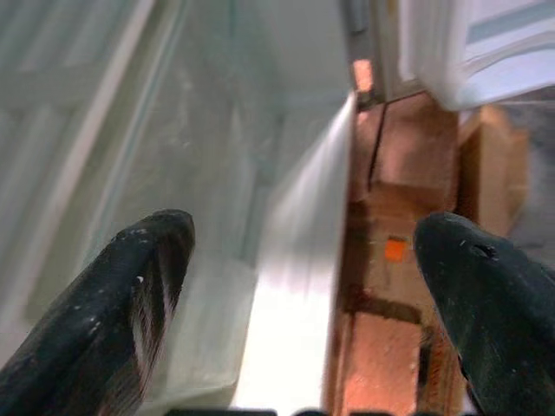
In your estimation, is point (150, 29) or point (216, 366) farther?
point (216, 366)

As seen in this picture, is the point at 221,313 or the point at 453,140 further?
the point at 453,140

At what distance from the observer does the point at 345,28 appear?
1.195 ft

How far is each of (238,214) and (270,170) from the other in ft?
0.286

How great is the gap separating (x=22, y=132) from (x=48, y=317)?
0.187m

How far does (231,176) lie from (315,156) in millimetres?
122

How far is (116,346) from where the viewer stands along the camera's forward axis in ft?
0.197

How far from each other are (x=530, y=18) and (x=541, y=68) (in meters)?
0.054

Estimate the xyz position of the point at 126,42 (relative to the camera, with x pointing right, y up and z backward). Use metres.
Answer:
(-0.096, 0.104, -0.215)

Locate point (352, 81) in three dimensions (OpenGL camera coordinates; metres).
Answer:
(0.090, 0.158, -0.433)

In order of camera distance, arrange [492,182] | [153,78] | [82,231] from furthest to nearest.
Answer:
[492,182], [153,78], [82,231]

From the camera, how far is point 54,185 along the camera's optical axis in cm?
17.7

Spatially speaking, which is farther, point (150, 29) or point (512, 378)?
point (150, 29)

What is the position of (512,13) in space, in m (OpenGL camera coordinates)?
(0.201, 0.170, -0.300)

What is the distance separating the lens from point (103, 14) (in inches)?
8.96

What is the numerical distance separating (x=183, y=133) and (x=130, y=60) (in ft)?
0.221

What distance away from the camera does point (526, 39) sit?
323mm

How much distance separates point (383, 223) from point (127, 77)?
45.7cm

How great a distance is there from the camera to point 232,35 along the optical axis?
32.5 centimetres

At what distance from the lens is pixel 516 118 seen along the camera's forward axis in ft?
2.080

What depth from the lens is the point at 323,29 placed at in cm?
36.4

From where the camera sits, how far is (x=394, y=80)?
16.64 inches

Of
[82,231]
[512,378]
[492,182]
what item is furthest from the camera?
[492,182]
